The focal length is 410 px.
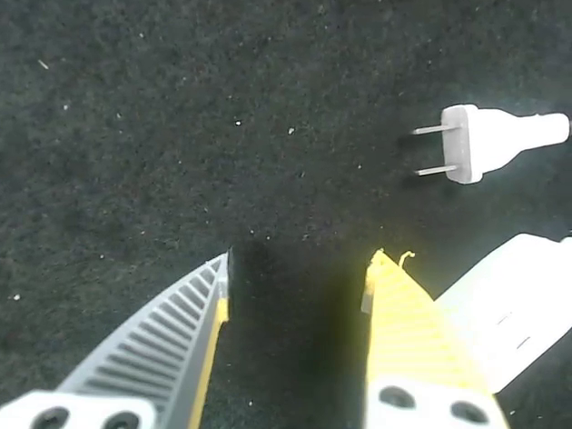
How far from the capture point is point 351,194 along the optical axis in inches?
5.39

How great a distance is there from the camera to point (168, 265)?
13.3 cm

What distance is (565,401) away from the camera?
0.165 metres

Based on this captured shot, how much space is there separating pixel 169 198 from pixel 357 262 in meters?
0.066

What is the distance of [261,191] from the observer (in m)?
0.133

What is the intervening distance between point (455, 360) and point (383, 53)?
3.61 inches

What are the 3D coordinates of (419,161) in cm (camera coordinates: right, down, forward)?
(4.4, -1.8, 13.8)

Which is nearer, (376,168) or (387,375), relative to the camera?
(387,375)

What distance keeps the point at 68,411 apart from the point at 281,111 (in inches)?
3.76

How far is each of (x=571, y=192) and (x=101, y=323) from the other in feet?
0.545

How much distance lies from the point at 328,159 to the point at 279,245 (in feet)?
0.107

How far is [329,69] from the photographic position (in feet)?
0.422

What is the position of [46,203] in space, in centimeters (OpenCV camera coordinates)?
(-7.3, -0.3, 12.4)

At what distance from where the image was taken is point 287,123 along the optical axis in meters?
0.130

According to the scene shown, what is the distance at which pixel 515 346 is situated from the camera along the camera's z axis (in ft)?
0.443

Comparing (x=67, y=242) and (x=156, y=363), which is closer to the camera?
(x=156, y=363)

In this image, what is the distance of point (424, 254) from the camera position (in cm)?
14.4

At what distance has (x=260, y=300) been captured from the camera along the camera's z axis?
0.139 meters

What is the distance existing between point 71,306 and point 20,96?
0.066 metres

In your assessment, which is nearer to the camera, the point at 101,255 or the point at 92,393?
the point at 92,393

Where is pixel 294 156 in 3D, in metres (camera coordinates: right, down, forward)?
(0.003, -0.018, 0.132)
